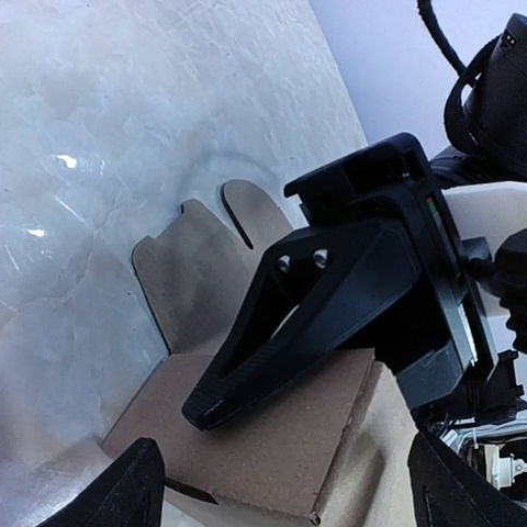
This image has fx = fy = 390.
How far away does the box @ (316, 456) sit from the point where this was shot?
About 84 millimeters.
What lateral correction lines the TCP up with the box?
My estimate is 7 millimeters right.
